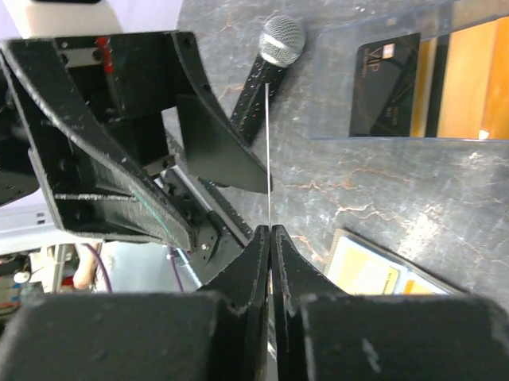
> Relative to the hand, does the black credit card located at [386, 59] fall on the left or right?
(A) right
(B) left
A
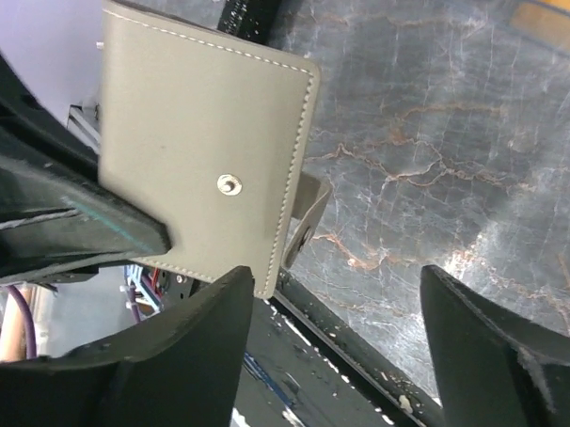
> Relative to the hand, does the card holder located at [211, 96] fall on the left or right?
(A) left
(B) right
A
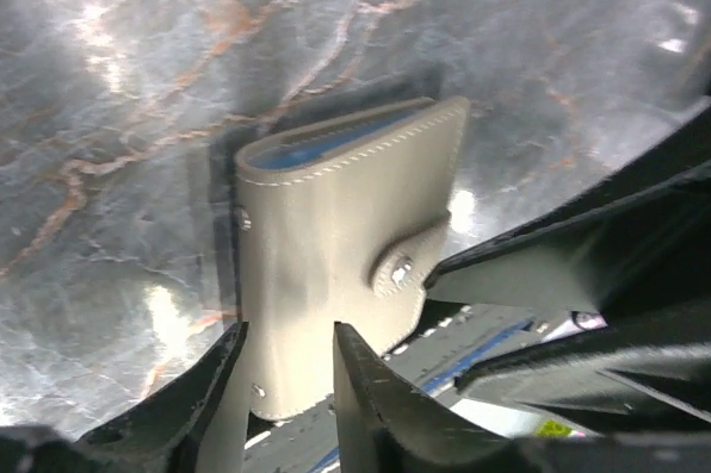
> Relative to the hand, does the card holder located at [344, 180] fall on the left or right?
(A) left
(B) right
B
